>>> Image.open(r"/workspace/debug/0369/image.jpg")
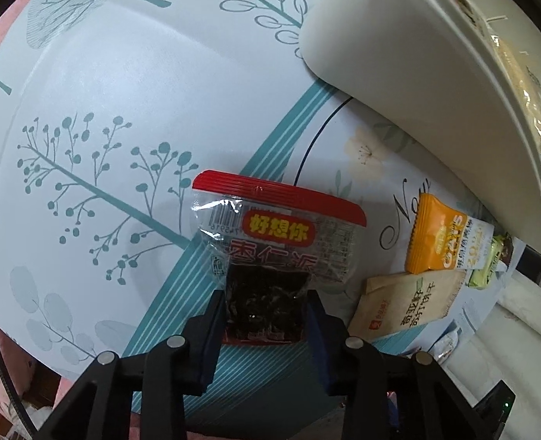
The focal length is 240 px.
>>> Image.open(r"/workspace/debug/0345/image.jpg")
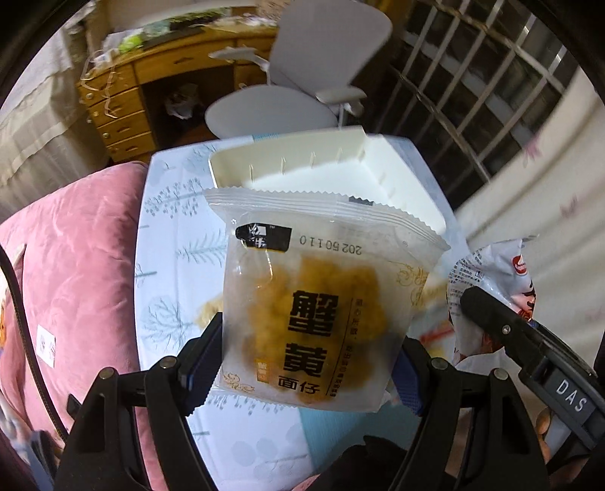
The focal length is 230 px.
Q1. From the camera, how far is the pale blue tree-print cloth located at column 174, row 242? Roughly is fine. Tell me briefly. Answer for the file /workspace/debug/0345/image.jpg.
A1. Depth: 34 centimetres.

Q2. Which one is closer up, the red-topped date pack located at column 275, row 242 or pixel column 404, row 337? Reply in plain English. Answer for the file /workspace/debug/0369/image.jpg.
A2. Going with the red-topped date pack located at column 275, row 242.

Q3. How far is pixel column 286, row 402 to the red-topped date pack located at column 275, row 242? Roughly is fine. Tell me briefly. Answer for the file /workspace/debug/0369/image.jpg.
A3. Around 15 centimetres, point to point.

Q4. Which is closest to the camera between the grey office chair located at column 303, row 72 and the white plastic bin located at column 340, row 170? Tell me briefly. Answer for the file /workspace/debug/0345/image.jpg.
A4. The white plastic bin, by the look of it.

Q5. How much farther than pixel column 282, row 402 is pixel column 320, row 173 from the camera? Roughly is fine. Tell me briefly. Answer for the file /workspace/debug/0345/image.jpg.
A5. Looks like 34 centimetres.

